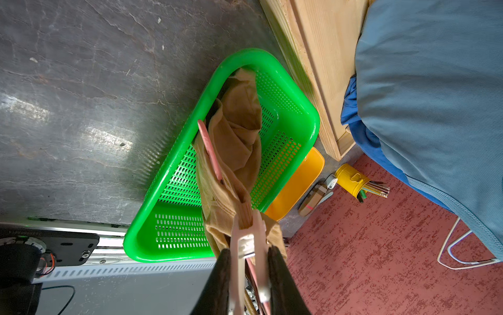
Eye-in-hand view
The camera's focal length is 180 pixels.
### sideways offset the green basket seen at [165, 235] vs gripper
I need it in inches.
left 6.6

### How far is the green basket seen at [165, 235] beyond where the jaws currently end, along the gripper axis? I need it in inches.
7.3

